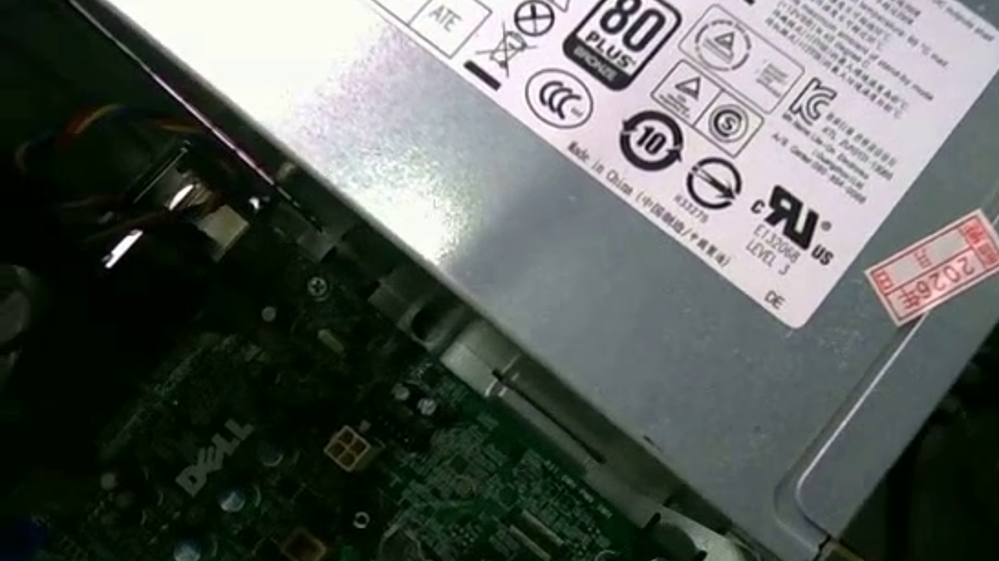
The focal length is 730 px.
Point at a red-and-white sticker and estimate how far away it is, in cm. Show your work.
Location: (937, 282)
Edge pixels: (881, 299), (996, 234)
Size in the image = √((996 - 881)² + (299 - 234)²) = 132 px
True size ≈ 1.5 cm
Distance from the camera = focal length · true size / size in the image = 730 · 1.5 / 132 = 8.3 cm
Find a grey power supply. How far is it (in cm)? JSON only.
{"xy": [549, 264], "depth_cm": 7.7}
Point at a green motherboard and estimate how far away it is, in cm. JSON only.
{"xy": [165, 554], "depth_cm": 21.0}
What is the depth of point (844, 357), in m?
0.08
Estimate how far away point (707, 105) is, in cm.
8.0
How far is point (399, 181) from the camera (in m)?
0.08
